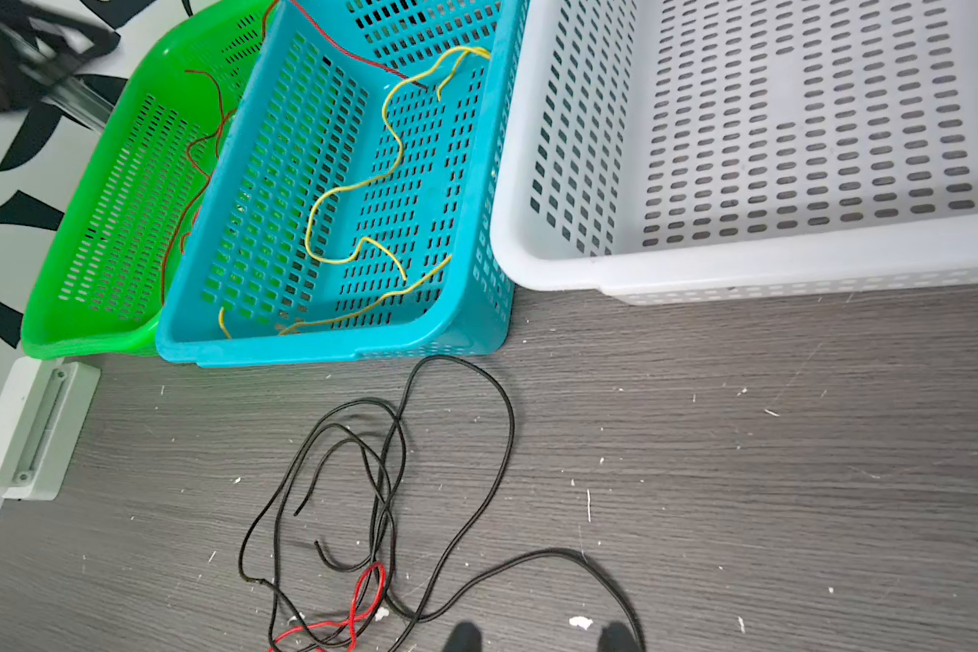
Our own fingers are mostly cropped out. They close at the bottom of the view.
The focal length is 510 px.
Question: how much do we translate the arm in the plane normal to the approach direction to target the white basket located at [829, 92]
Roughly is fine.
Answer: Go 7 inches right and 3 inches up.

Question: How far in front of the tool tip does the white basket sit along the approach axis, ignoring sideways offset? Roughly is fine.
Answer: 11 inches along the approach axis.

